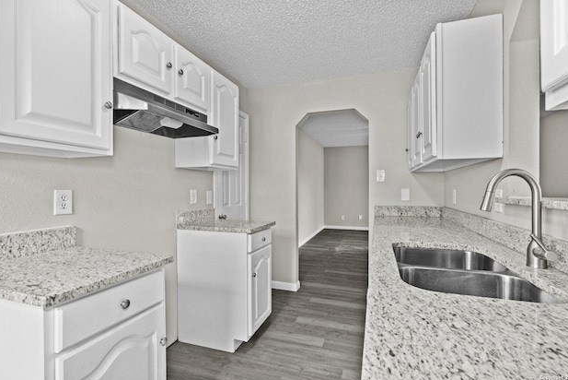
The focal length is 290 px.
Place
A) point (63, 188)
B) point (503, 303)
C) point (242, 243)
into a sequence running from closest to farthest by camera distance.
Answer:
point (503, 303)
point (63, 188)
point (242, 243)

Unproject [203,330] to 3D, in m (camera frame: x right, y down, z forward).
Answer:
(-0.59, 1.04, 2.13)

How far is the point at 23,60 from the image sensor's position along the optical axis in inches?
38.3

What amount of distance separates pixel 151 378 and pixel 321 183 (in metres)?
6.75

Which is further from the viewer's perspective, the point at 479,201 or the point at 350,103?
the point at 350,103

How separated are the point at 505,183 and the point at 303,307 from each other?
198 centimetres

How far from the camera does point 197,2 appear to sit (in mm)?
1816

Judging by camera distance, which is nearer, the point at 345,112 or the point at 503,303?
the point at 503,303

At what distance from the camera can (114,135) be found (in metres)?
1.71

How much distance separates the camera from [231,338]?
2.07 metres

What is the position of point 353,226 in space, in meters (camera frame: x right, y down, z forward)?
(1.85, 0.97, 7.68)

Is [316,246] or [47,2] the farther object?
[316,246]

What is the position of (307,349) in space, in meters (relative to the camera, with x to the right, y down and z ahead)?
(0.17, 1.15, 2.08)

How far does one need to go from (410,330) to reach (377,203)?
253 centimetres

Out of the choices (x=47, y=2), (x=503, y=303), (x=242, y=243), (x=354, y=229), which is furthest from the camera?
(x=354, y=229)

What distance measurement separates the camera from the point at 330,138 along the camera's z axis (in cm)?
664

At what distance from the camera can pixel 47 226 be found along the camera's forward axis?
133cm

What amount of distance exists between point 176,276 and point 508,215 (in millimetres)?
2196

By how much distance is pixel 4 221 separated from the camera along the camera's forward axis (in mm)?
1173

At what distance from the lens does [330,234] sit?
6.87m

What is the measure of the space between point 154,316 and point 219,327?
103 centimetres

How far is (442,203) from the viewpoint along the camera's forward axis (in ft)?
9.23

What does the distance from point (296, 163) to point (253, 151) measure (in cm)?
55
